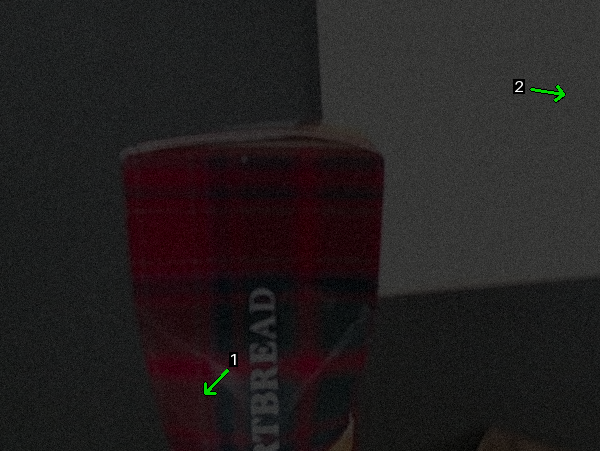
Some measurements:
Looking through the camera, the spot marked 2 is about 19.0 inches away.
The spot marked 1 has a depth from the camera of 3.6 inches.
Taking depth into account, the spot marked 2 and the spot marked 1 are 18.3 inches apart.
